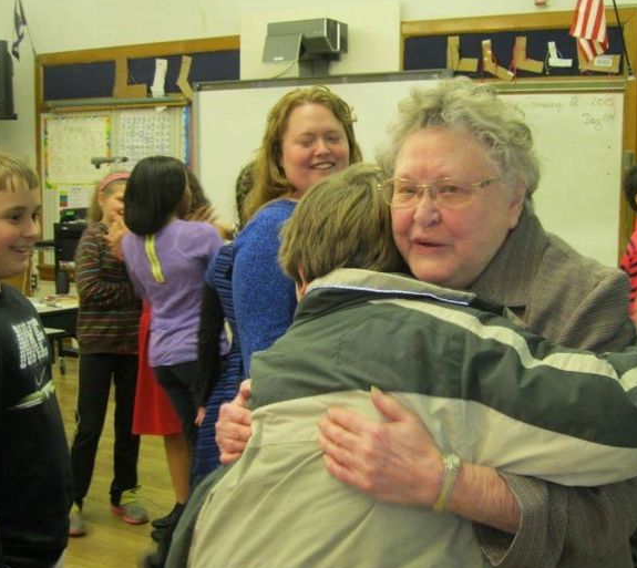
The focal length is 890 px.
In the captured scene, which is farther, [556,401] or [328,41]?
[328,41]

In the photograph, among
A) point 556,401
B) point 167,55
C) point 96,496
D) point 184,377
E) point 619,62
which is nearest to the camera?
point 556,401

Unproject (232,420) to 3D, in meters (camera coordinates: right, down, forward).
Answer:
(-0.13, 0.20, 1.30)

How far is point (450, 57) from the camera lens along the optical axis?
5980 mm

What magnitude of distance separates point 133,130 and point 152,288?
4.26 metres

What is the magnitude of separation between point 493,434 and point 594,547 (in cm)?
20

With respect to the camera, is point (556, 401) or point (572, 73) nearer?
point (556, 401)

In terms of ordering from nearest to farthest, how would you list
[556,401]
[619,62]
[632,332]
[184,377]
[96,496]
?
[556,401], [632,332], [184,377], [96,496], [619,62]

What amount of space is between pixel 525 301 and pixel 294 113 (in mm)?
1063

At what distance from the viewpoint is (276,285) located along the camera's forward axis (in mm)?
1780

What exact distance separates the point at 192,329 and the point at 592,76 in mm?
3433

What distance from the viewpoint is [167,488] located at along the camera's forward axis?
14.3 ft

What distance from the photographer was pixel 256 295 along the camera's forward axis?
71.1 inches

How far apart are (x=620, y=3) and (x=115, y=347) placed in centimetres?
381

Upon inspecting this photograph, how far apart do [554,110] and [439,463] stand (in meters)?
4.95

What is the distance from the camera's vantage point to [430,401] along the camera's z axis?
101cm

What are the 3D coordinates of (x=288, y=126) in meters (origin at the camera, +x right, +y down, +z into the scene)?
(-0.07, -0.38, 2.12)

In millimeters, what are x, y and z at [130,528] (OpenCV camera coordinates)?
(-819, 1065, 3853)

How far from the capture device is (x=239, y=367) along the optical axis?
226 cm

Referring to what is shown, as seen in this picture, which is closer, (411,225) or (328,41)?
(411,225)

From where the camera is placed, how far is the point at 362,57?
6296mm

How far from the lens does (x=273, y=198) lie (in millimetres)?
2155

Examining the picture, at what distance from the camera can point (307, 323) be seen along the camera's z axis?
1.12m
